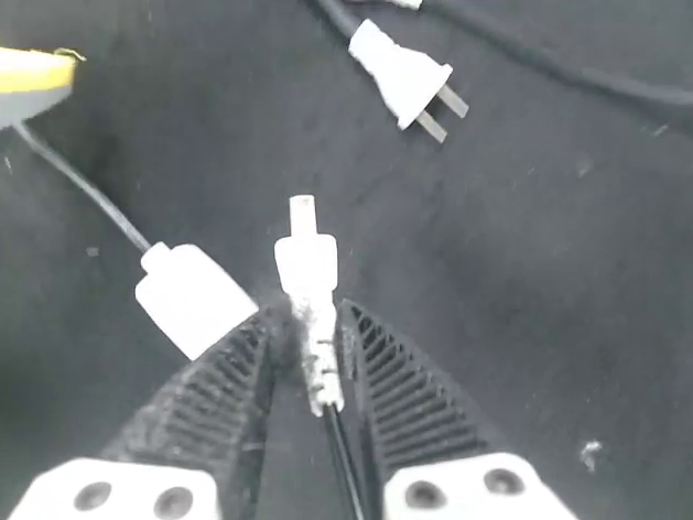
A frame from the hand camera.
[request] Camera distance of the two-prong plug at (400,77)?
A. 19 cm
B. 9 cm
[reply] A
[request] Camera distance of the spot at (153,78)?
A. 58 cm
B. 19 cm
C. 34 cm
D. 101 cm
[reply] B
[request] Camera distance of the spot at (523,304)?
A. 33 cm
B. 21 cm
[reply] B
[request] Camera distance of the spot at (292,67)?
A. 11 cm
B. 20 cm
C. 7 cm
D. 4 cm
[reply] B
